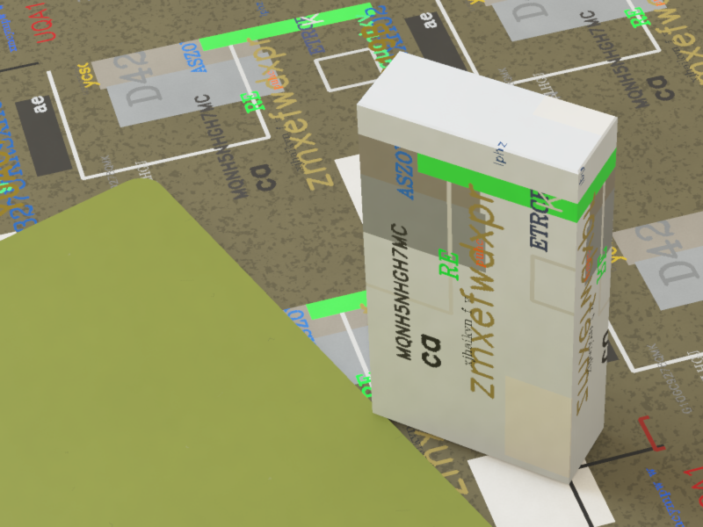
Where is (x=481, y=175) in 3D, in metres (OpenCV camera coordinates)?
(0.050, -0.034, 0.930)

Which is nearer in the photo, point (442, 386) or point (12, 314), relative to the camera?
point (442, 386)

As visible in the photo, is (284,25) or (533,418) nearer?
(533,418)

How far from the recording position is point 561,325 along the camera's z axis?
0.963 metres

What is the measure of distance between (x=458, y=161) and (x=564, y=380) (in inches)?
4.34

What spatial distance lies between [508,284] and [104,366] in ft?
0.706

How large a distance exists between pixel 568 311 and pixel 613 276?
167 millimetres

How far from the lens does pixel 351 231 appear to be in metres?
1.147

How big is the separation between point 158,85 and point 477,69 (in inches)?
6.32

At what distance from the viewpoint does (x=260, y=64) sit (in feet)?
4.065

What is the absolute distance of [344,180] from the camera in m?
1.173

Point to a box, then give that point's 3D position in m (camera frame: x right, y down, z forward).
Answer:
(487,262), at (0.053, -0.001, 0.961)

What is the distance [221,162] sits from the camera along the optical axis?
118.6 centimetres

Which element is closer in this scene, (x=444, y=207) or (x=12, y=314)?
(x=444, y=207)

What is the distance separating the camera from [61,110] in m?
1.220

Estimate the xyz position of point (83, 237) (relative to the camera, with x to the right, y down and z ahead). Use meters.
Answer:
(-0.126, -0.012, 1.148)

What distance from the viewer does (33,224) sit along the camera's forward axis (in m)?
1.160

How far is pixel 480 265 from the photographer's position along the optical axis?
964mm
